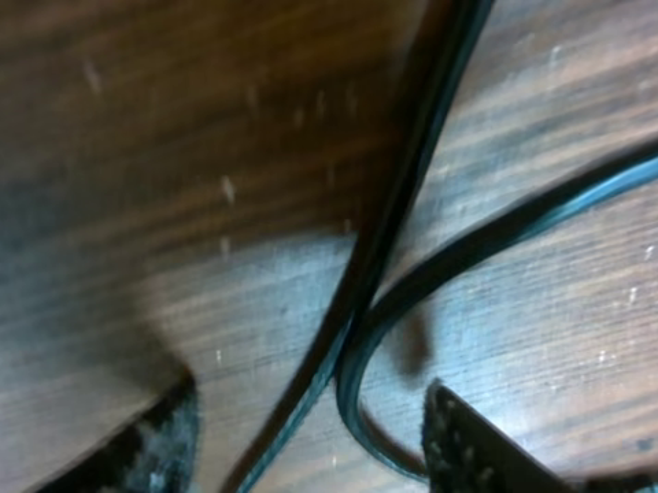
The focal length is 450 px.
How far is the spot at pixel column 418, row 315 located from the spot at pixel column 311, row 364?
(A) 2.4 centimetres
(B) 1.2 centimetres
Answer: (A) 2.4 centimetres
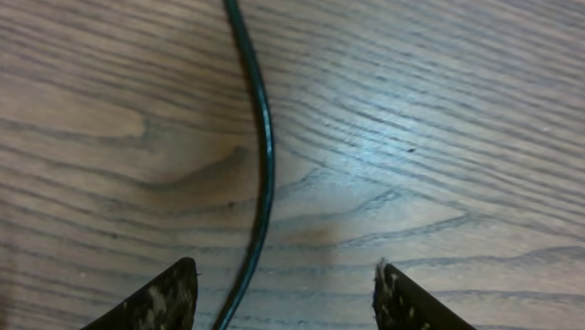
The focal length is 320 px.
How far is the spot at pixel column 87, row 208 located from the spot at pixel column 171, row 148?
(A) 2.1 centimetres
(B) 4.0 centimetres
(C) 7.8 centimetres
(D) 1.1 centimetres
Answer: (B) 4.0 centimetres
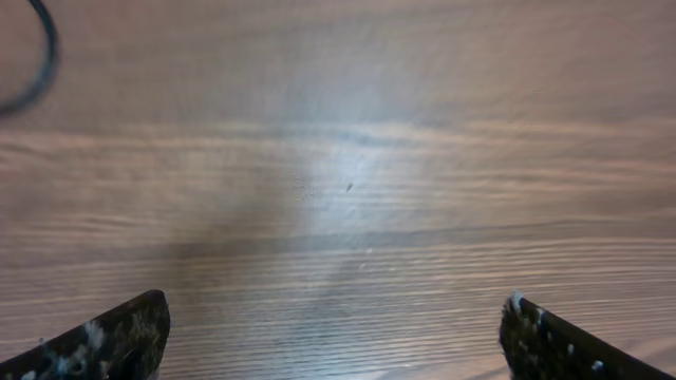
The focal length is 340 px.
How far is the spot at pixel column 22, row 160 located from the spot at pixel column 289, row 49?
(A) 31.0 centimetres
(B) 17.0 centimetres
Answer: (B) 17.0 centimetres
